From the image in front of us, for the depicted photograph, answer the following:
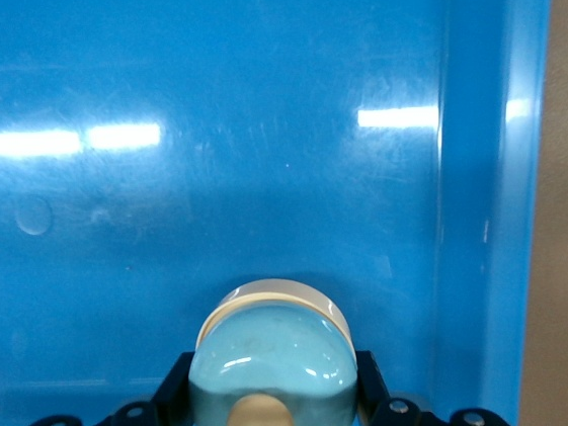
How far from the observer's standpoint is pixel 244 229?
6.56 inches

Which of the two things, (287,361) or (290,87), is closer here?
(287,361)

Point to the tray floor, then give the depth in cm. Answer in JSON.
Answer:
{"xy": [278, 132], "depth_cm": 16.1}

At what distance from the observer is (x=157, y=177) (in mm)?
167

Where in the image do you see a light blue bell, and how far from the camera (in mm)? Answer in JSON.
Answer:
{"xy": [274, 360], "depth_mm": 116}

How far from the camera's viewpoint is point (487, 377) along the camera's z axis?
137mm

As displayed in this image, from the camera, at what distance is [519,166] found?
0.128m

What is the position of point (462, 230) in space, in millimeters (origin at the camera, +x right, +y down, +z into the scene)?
(68, 7, 146)

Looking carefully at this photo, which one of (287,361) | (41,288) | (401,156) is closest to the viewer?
(287,361)

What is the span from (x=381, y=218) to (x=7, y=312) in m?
0.171

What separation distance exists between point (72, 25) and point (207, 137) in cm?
6.9

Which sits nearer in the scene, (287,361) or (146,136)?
(287,361)

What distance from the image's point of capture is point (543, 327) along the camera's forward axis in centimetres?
16.5

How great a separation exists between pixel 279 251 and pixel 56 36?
0.126 m

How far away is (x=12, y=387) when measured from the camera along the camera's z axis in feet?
0.605

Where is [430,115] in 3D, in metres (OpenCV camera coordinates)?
(0.058, -0.039, 0.154)

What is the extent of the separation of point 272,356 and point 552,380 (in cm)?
13.8

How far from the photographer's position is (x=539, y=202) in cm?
15.9

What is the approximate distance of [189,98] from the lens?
6.39 inches
